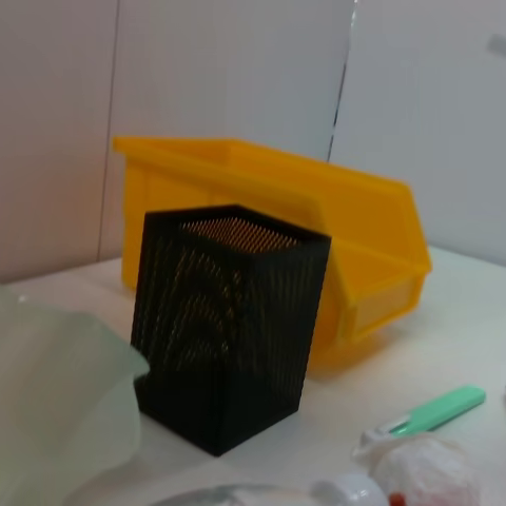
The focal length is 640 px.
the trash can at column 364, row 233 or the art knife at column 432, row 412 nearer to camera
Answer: The art knife
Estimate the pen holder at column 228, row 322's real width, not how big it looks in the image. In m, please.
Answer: 0.096 meters
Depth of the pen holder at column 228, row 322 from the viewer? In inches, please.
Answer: 11.8 inches
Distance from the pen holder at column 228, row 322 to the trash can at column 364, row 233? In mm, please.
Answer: 238 millimeters
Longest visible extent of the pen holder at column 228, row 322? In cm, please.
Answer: 13.5 centimeters
